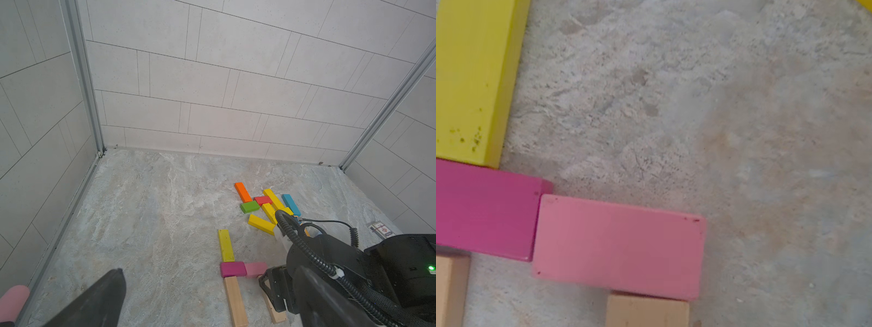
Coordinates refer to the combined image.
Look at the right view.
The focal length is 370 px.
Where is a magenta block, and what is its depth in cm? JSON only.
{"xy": [456, 206], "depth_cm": 13.8}
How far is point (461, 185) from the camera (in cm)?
13.8
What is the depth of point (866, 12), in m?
0.149
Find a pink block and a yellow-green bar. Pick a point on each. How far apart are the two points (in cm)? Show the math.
Pink block: pixel (618, 247), depth ≈ 13.5 cm
Yellow-green bar: pixel (478, 35), depth ≈ 14.1 cm
Difference in the image plane ≈ 9.2 cm
Depth difference = 14.1 - 13.5 = 0.6 cm
Total distance = √(difference in the image plane² + depth difference²) = √(9.2² + 0.6²) = 9.2 cm
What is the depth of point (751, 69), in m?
0.150
